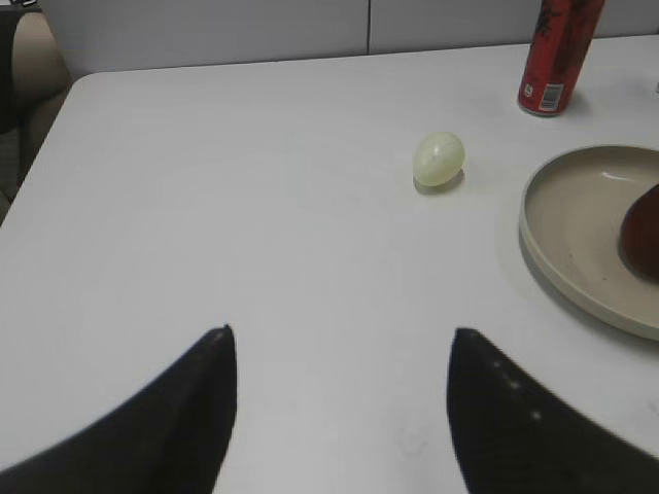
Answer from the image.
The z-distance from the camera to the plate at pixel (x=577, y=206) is 43 cm.
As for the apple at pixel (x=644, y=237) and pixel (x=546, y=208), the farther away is pixel (x=546, y=208).
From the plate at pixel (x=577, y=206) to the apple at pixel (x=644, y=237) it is 7 cm.
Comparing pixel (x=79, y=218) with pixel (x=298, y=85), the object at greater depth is pixel (x=298, y=85).
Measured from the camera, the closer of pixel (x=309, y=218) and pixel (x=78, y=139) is pixel (x=309, y=218).
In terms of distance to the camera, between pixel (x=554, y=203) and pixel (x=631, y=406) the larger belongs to pixel (x=554, y=203).
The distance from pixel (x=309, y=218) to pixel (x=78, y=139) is 28 cm.
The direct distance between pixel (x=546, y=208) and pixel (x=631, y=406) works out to 17 cm.
